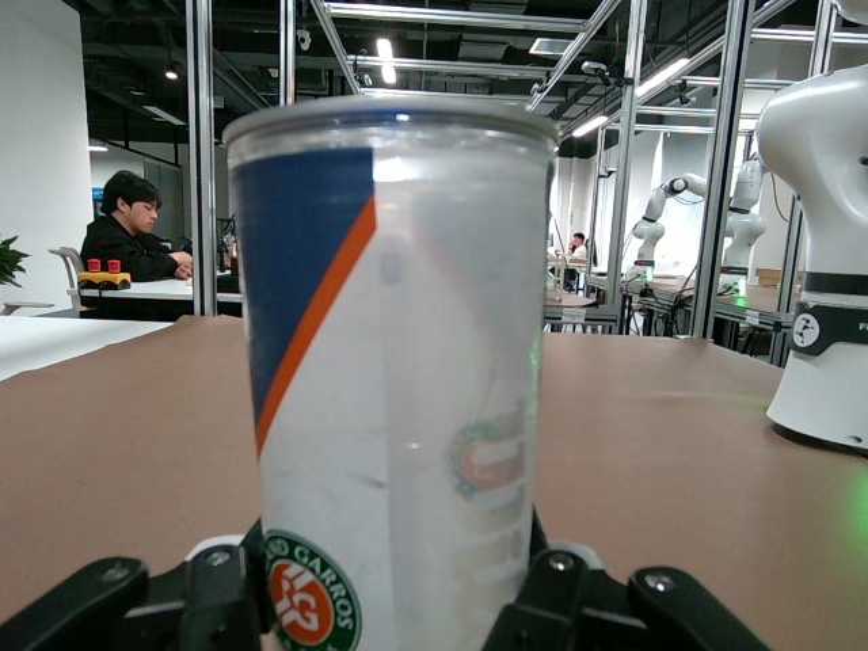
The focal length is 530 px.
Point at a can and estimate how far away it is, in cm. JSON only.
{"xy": [389, 216], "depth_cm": 8.9}
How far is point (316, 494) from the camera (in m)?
0.101
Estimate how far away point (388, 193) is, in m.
0.089
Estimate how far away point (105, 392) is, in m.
0.623
